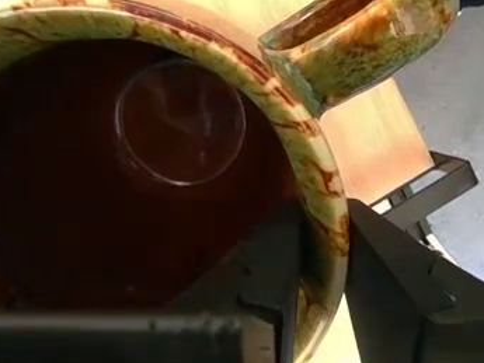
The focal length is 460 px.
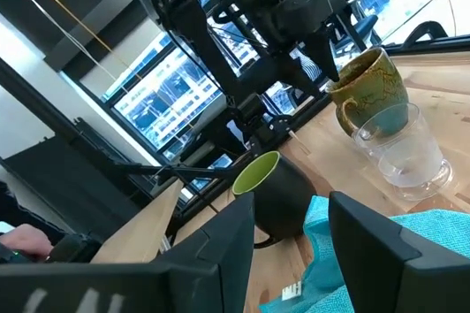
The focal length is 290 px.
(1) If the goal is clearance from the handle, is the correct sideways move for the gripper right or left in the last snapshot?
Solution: Left.
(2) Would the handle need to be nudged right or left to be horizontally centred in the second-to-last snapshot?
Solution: Left.
